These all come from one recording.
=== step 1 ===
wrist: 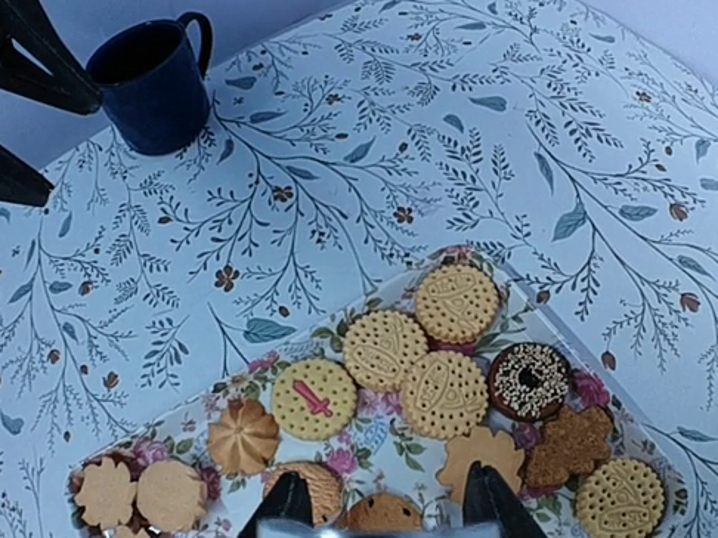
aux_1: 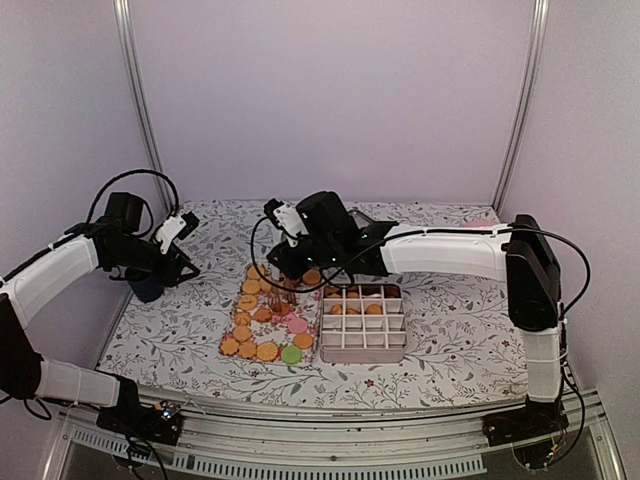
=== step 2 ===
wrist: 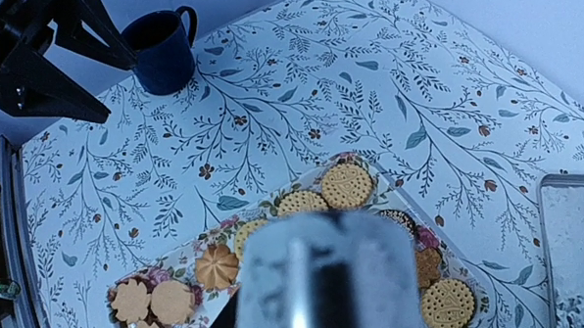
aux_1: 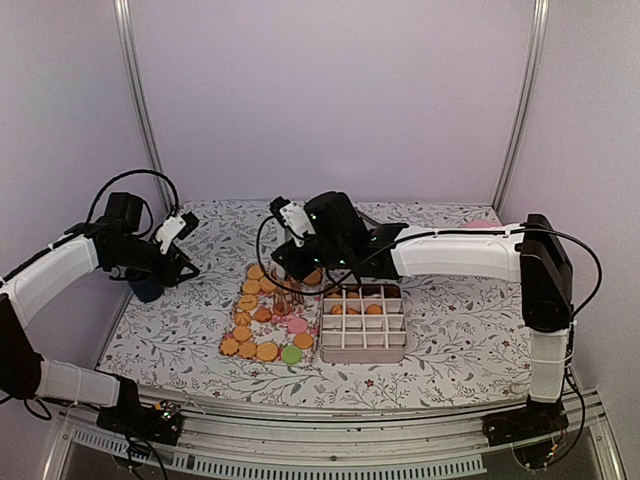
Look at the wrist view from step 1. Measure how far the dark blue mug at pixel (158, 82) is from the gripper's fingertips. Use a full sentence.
The separation between the fingertips and the dark blue mug at pixel (158, 82) measures 34.0 centimeters.
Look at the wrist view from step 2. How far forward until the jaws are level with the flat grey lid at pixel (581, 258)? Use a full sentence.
Looking down the gripper's axis, the fingertips are behind the flat grey lid at pixel (581, 258) by 10.1 centimeters.
